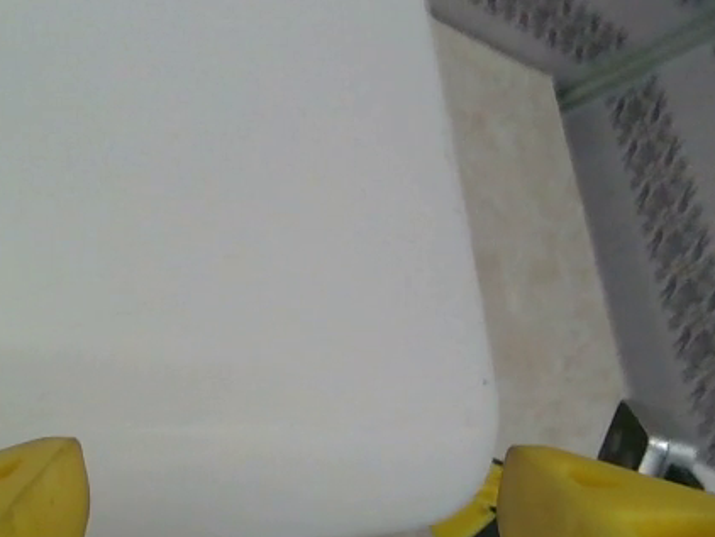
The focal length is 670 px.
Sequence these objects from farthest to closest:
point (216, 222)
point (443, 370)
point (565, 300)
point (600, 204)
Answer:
point (600, 204) > point (565, 300) > point (443, 370) > point (216, 222)

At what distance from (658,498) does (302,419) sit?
5.17 inches

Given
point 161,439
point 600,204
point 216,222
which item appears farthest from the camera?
point 600,204

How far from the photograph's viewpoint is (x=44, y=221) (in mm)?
155

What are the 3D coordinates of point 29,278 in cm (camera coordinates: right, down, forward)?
(-7.7, 0.2, 14.9)

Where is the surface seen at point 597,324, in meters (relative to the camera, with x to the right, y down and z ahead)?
(0.266, 0.061, 0.779)

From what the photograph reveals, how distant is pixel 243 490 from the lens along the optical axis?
0.604ft

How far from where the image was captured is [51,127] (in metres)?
0.16

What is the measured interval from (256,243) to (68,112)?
6.6cm

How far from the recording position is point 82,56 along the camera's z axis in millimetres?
174

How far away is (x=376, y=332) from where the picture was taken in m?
0.23

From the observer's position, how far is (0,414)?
143mm

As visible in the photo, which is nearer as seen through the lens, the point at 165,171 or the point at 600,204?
the point at 165,171

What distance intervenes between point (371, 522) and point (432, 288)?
0.09 m

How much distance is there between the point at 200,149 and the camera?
195 millimetres

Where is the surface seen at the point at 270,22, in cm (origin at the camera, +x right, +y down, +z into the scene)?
(-3.1, -8.7, 23.1)

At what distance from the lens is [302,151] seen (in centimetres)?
22.4

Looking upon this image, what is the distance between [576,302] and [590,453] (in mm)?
161

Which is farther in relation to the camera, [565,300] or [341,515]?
[565,300]

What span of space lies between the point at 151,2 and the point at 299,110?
2.38 inches

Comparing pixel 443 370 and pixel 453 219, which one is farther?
pixel 453 219

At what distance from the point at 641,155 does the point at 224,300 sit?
79.0 centimetres

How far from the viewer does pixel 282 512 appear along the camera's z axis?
0.19m
